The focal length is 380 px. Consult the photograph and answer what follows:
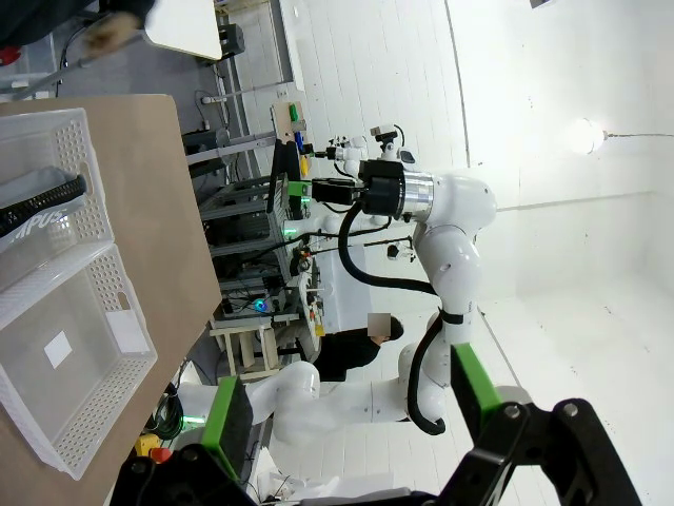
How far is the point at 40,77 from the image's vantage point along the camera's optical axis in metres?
1.121

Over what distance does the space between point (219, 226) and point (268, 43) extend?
2332mm

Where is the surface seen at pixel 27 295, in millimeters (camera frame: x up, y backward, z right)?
(-42, -335, -357)

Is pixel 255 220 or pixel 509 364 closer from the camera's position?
pixel 255 220

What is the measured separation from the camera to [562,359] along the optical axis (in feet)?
11.542

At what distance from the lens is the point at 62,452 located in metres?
0.364

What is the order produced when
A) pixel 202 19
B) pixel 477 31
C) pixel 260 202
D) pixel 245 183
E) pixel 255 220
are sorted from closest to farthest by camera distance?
pixel 202 19 → pixel 260 202 → pixel 255 220 → pixel 245 183 → pixel 477 31

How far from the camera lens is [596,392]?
2.934 m

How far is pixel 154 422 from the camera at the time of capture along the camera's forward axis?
2.601 ft

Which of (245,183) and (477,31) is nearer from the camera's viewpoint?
(245,183)

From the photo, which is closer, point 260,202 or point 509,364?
point 260,202

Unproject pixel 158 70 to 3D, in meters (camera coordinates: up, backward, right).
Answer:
(1.378, -2.345, -1.310)

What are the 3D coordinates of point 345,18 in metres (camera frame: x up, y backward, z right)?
(2.704, -3.720, 0.092)

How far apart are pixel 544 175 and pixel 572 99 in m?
1.042

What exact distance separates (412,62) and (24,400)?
4.431 metres

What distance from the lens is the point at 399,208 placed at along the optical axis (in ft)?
1.966

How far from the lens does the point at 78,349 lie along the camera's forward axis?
0.479m

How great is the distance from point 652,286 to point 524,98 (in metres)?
3.158

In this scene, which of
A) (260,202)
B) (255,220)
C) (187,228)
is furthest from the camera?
(255,220)

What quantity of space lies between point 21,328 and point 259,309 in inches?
97.64

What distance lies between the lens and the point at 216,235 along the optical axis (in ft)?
9.332

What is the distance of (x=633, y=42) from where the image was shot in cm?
321.0

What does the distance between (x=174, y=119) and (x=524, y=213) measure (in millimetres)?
4544
